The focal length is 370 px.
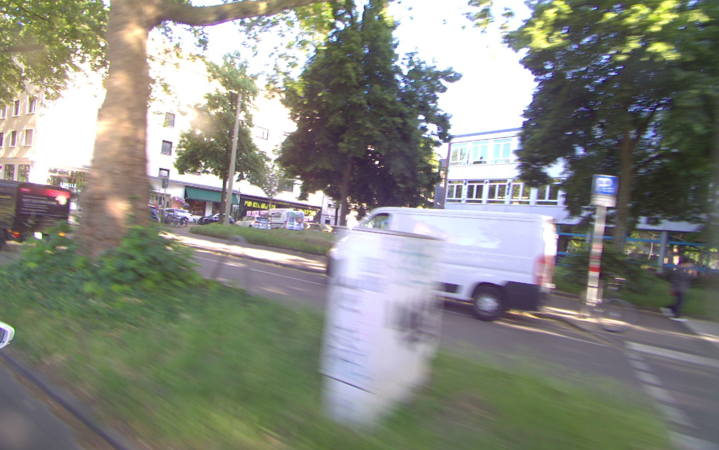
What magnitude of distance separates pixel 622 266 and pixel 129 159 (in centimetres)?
1423

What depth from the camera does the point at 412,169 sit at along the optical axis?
655 inches

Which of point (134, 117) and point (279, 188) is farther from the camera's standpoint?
point (279, 188)

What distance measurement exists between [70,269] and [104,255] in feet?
1.30

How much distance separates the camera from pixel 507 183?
3416cm

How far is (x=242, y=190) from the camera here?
45.9 meters

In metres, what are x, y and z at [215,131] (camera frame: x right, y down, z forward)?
(-11.13, -7.60, 28.18)

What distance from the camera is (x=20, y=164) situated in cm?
3502

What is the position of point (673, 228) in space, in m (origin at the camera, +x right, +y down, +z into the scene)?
(21.44, -0.42, 25.33)

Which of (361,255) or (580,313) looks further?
(580,313)

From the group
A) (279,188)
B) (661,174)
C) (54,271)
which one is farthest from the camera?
(279,188)

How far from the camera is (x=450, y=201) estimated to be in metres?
39.6

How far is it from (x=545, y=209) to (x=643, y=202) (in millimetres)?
17000

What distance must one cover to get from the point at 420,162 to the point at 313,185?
668 cm

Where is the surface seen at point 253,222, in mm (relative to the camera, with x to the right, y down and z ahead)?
(-8767, -1006, 30106)

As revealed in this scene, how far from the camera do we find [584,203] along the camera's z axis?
54.1 ft

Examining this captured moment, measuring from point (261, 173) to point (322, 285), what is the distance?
57.1ft

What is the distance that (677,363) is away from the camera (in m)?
5.97

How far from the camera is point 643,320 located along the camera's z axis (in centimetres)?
935

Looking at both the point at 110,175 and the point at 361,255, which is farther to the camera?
the point at 110,175

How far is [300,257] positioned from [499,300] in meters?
9.75

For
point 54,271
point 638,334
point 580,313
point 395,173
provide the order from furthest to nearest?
point 395,173
point 580,313
point 638,334
point 54,271

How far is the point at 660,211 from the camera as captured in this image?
15.5 meters
